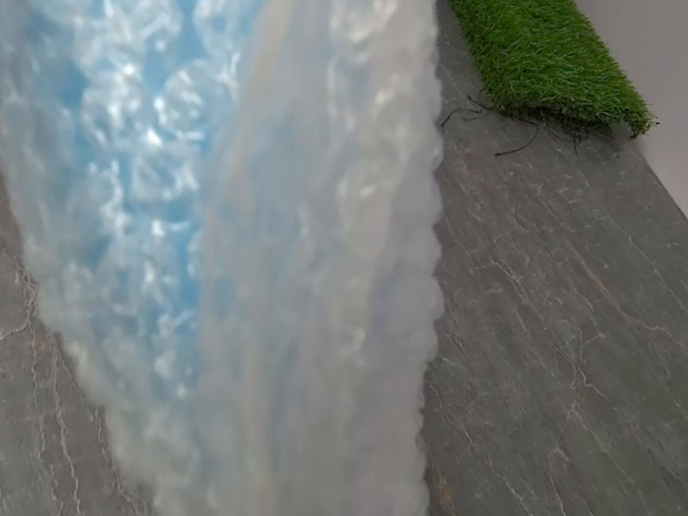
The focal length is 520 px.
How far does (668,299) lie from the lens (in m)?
0.534

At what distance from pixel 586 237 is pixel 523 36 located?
22.4cm

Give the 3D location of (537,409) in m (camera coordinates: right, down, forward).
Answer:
(0.132, 0.099, 0.398)

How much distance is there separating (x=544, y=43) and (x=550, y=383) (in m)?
0.375

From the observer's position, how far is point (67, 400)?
257mm

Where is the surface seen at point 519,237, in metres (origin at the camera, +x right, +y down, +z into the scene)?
(0.149, -0.017, 0.493)

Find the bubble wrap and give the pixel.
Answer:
[275, 445]

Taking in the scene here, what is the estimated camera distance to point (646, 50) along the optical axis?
69.3 cm

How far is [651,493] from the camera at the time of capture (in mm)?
402

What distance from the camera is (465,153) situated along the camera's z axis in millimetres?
528

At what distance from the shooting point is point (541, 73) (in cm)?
58.5

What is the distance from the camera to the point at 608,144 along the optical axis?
25.54 inches

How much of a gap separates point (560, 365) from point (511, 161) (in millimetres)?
205

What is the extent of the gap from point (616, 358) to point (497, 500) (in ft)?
0.588

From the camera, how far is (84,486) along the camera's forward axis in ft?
0.796
